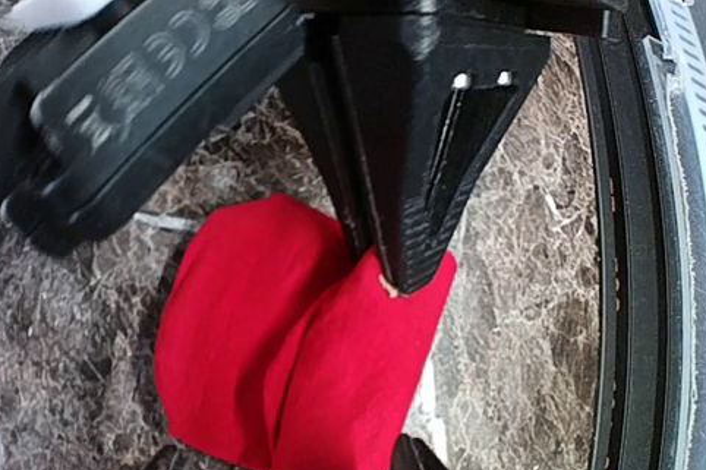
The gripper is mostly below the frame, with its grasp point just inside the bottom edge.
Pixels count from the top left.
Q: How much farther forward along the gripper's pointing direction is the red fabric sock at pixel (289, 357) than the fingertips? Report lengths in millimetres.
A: 41 millimetres.
